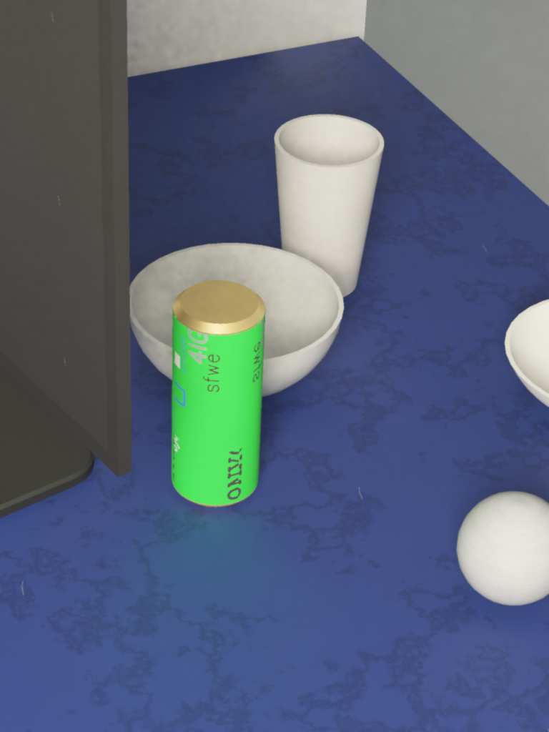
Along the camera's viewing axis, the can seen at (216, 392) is 1.051 m out.
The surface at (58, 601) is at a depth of 1.034 m.
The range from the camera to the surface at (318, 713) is 0.972 m.
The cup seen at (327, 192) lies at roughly 1.231 m from the camera.
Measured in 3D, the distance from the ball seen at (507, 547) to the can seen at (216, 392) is 0.187 m.
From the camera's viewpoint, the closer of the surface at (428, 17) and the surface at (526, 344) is the surface at (526, 344).
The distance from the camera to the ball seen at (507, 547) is 1.006 m.
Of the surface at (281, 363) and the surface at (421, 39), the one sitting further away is the surface at (421, 39).
